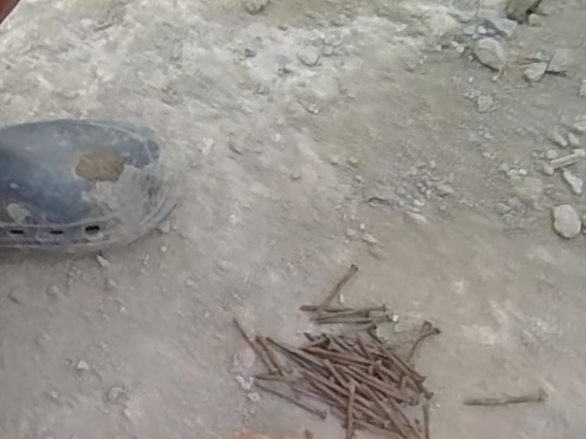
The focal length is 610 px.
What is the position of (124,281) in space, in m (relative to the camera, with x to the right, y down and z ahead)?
(-0.121, 0.045, 0.439)

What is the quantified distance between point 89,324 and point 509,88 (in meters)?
0.38

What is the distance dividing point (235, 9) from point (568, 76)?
0.30 meters

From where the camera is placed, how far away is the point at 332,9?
573 mm

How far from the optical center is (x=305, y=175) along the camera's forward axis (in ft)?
1.57

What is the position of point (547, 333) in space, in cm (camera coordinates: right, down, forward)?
(16.9, 7.6, 41.2)

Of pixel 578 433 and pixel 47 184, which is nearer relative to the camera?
pixel 578 433

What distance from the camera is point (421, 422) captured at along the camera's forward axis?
38.0 centimetres

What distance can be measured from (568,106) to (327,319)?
0.27m

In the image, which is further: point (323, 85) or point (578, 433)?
point (323, 85)

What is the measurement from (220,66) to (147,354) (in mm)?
262

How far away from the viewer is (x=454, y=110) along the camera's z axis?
50.6cm

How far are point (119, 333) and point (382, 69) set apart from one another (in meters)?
0.31

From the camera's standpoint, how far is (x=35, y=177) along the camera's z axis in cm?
41.3

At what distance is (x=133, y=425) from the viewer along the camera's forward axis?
384mm

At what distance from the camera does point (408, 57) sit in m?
0.54

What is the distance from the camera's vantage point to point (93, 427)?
384mm

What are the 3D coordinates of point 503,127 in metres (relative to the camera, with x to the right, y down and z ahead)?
(0.167, -0.073, 0.491)

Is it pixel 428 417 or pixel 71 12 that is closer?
pixel 428 417

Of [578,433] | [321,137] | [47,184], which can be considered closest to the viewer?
[578,433]

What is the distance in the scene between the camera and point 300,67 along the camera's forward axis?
20.96 inches

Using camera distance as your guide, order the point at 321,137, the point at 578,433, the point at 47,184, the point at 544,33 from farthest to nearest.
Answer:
1. the point at 544,33
2. the point at 321,137
3. the point at 47,184
4. the point at 578,433

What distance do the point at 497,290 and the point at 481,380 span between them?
65mm
